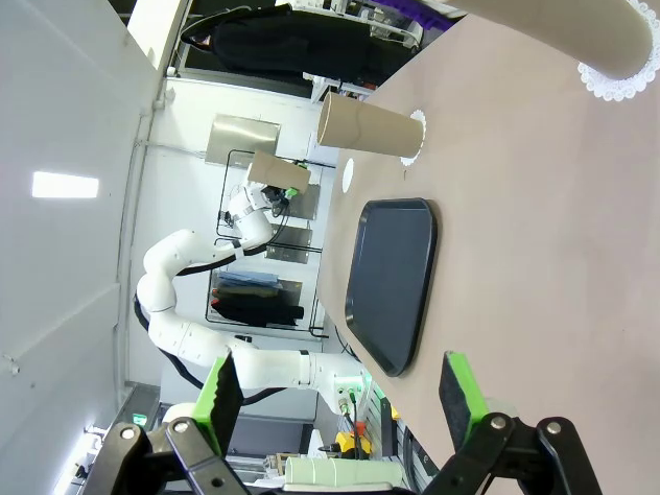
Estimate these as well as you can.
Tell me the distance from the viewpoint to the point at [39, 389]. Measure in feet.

Roughly 7 ft

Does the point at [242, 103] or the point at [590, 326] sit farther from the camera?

The point at [242, 103]

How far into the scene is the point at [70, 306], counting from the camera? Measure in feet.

Roughly 9 ft

